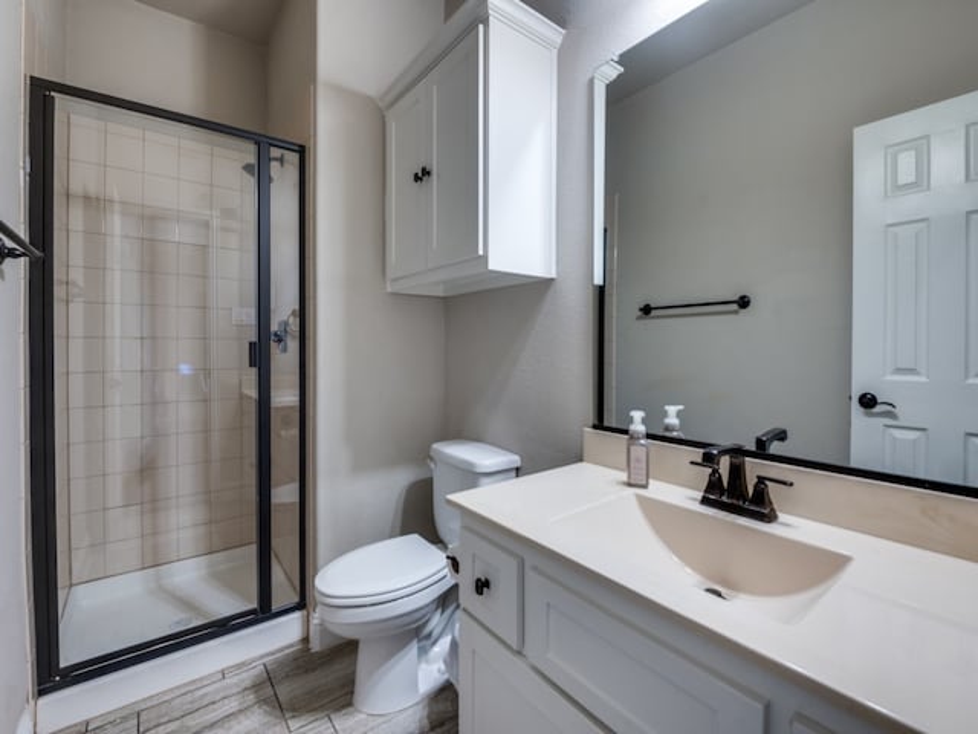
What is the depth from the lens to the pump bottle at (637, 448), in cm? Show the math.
Opposite edges: (637, 409), (637, 487)
Actual size across the line of sight ≈ 19.7 cm
Apparent size = 487 - 409 = 78 px
Focal length ≈ 440 px
Distance from the camera = focal length × actual size / apparent size = 440 × 19.7 / 78 = 111.1 cm
